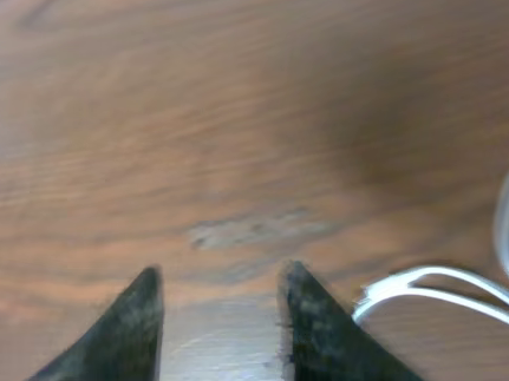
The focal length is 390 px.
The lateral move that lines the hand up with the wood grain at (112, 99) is 0.078 m left.
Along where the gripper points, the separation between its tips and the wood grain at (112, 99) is 0.209 m.
